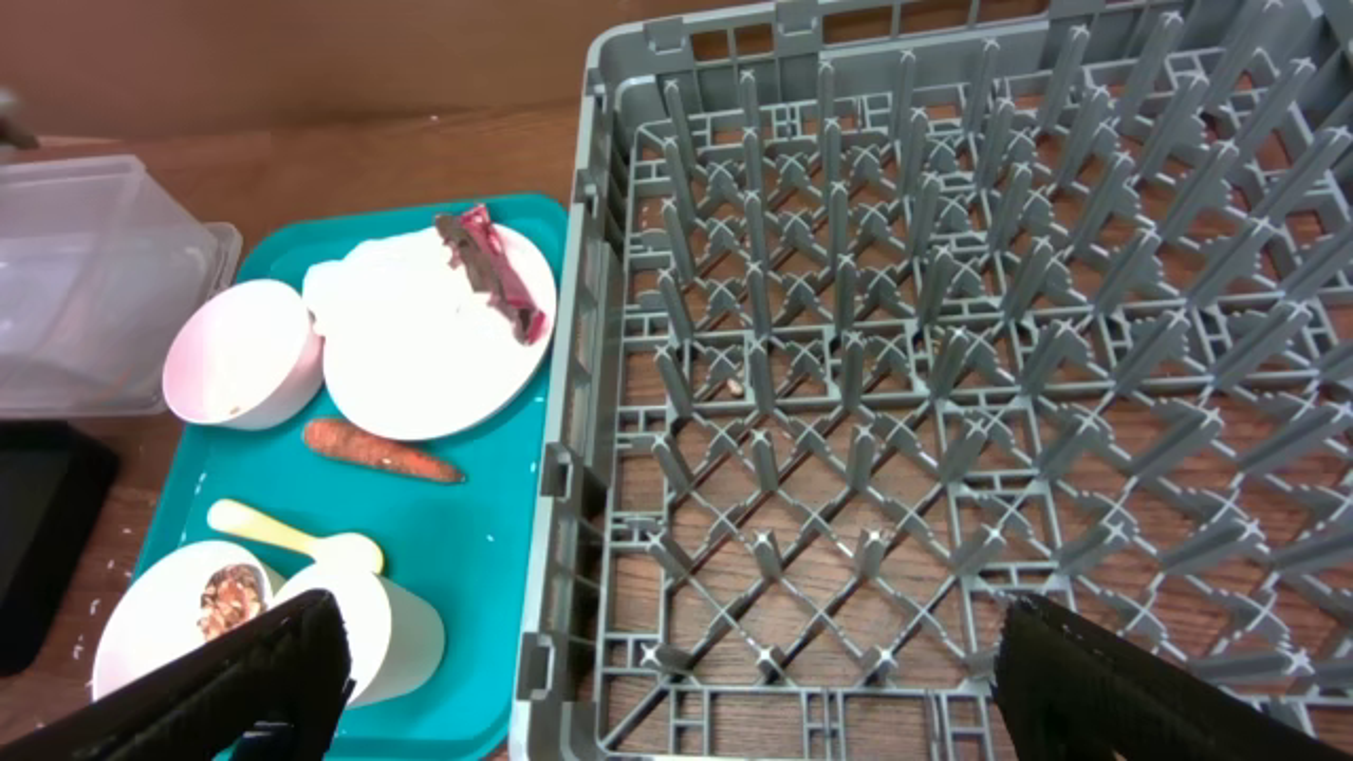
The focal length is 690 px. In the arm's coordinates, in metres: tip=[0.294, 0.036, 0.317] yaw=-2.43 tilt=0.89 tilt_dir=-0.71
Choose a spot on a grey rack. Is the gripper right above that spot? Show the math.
Grey rack: pixel (952, 370)
Where the gripper would land: (772, 685)
Offset right in the image ≈ 0.110 m
Offset up in the image ≈ 0.160 m
Image right, in the arm's axes = (cos(yaw), sin(yaw)) = (cos(-2.43), sin(-2.43)) = (-0.757, -0.653)
Image up, in the arm's axes = (-sin(yaw), cos(yaw)) = (0.653, -0.757)
Move = offset right × image right + offset up × image up = 0.110 × (-0.757, -0.653) + 0.160 × (0.653, -0.757) = (0.021, -0.193) m
Target = tip + move = (0.294, 0.036) + (0.021, -0.193) = (0.315, -0.157) m
Distance to move = √(0.021² + (-0.193)²) = 0.194 m
Lined up (within 0.02 m)? 0.194 ≥ 0.02, so no
